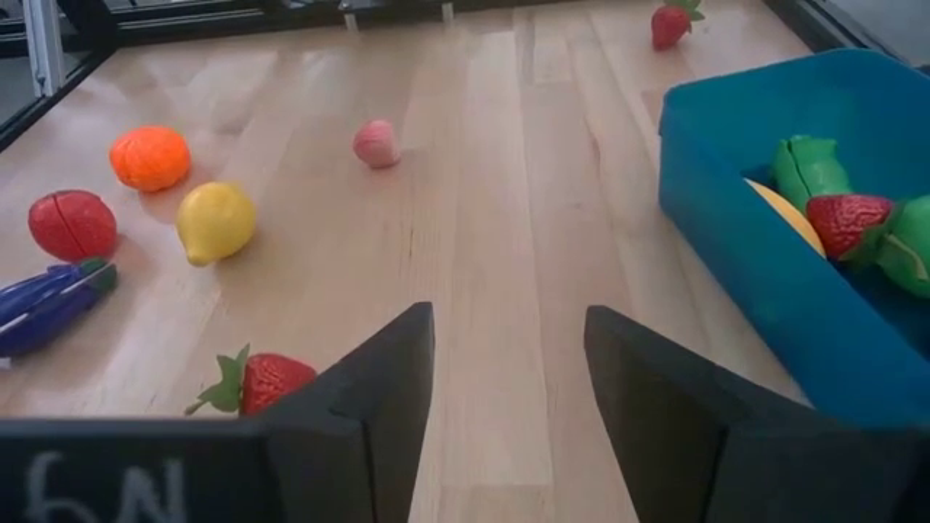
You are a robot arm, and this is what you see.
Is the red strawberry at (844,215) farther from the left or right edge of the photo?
Left
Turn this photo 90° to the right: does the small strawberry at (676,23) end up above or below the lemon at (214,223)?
Below
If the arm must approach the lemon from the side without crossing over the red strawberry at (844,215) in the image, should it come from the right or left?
Left
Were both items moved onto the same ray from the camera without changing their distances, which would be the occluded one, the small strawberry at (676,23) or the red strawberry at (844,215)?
The small strawberry
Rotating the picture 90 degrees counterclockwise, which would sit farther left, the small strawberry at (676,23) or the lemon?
The small strawberry
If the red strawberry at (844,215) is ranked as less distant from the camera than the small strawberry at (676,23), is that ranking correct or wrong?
Correct
